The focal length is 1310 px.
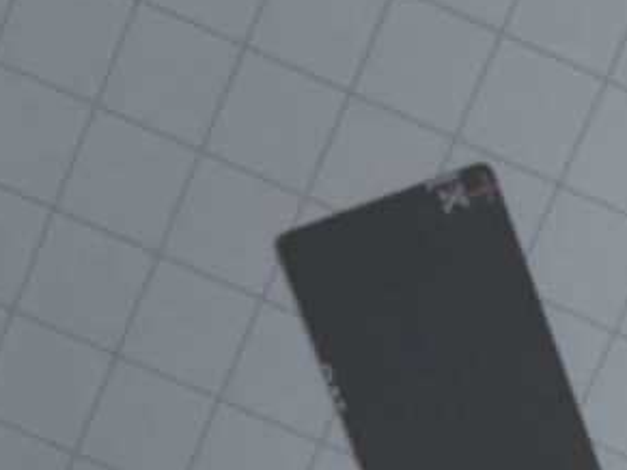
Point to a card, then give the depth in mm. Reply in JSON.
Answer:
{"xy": [442, 363], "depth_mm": 310}

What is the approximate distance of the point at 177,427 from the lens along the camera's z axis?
0.321 m

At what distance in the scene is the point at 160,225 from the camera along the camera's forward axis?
0.315 m

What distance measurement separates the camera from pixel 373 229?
0.308m

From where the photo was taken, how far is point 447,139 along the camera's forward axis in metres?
0.304

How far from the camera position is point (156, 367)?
32.0 centimetres

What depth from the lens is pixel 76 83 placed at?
0.313m
